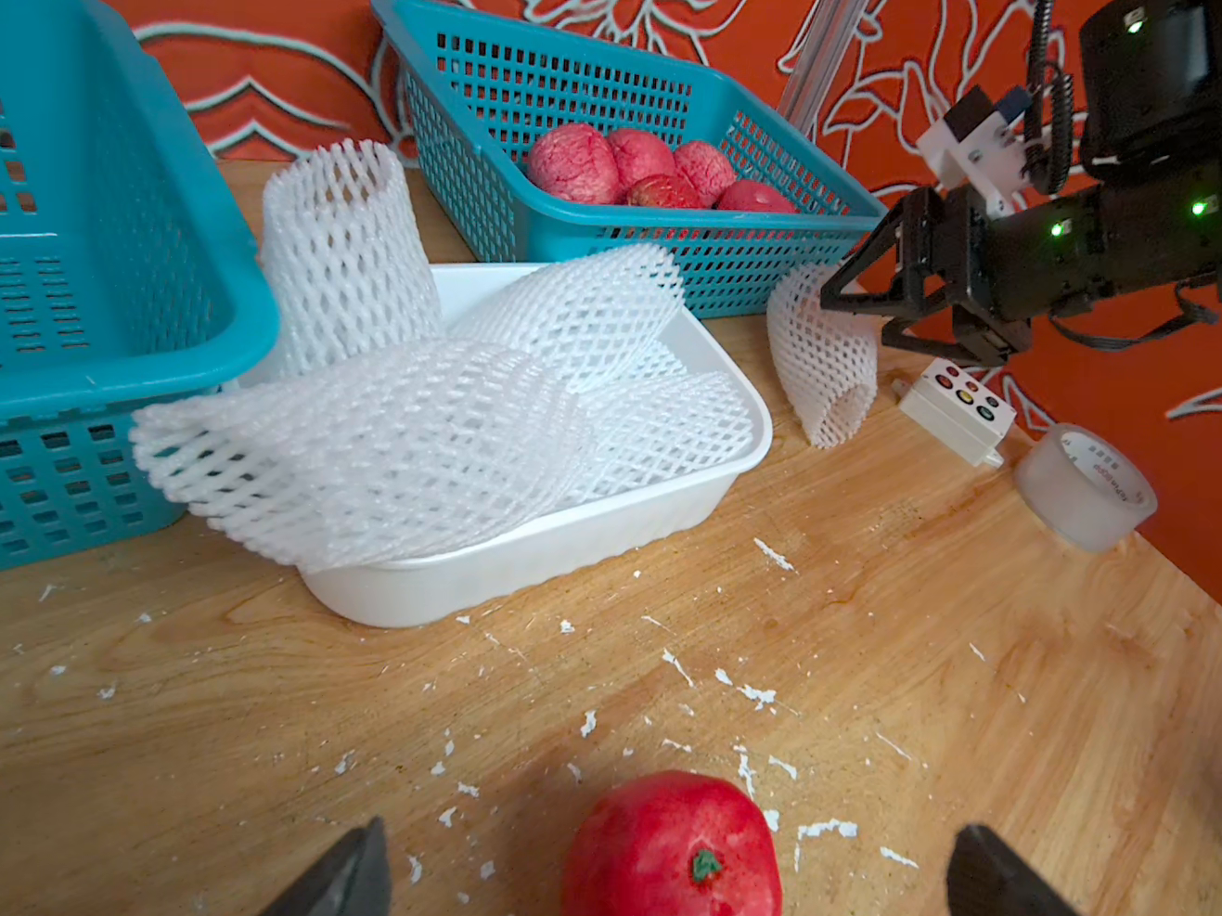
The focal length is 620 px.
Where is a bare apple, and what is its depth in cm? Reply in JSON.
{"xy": [675, 909], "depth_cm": 17.2}
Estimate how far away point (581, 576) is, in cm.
31.5
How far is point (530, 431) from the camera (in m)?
0.22
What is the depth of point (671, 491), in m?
0.28
